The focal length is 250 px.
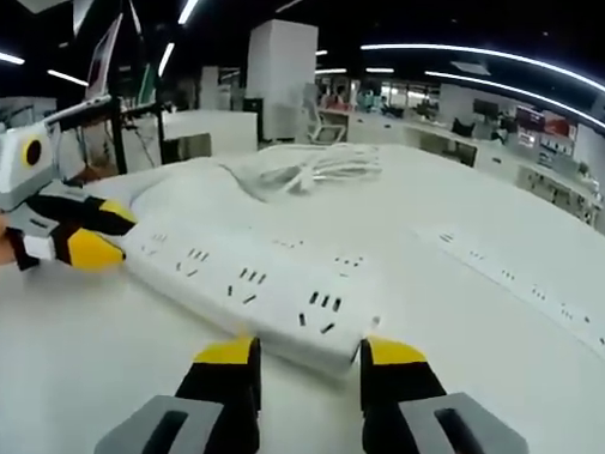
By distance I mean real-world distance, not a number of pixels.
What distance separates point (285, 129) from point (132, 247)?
428.8 centimetres

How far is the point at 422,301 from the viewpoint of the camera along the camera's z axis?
165mm

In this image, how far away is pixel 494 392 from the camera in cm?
9.0

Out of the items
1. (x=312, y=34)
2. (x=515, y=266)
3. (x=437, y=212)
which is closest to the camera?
(x=515, y=266)

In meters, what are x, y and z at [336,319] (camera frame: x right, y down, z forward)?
(0.017, 0.048, 0.124)

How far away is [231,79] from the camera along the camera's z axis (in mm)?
4544

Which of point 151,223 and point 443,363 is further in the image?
point 151,223

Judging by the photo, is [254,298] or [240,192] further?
[240,192]

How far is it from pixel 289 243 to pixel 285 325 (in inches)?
4.35

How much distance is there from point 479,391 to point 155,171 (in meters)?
0.575

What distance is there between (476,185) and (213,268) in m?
0.576

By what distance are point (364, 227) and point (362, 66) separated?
17.721ft

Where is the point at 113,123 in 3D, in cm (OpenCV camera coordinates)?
(-62.7, -34.2, 61.3)

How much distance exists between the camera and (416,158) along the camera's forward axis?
0.669 metres

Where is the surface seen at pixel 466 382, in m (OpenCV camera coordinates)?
(0.093, 0.089, 0.101)

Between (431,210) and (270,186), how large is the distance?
0.229m

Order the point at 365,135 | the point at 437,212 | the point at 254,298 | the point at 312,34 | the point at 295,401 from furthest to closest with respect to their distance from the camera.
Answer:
the point at 312,34 > the point at 365,135 > the point at 437,212 > the point at 254,298 > the point at 295,401

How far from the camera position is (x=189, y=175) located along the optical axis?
16.05 inches

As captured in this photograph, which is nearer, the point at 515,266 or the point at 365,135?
the point at 515,266

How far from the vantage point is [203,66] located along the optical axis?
4.264 metres

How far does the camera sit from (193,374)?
7.3cm

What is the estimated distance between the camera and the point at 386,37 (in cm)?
353.5

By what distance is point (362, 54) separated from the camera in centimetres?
419.2
